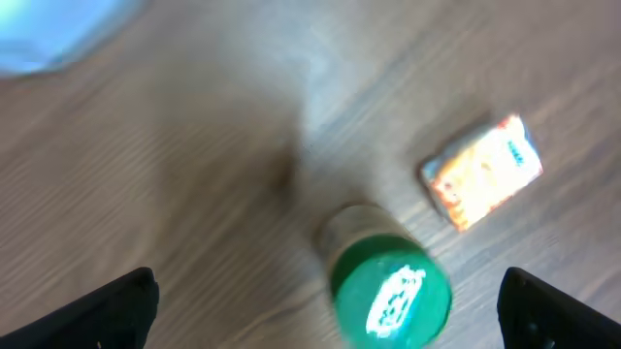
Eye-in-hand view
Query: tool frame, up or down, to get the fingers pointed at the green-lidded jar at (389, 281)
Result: Down
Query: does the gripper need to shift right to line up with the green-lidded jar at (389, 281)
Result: Yes
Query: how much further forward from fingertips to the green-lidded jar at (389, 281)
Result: 5.1 centimetres
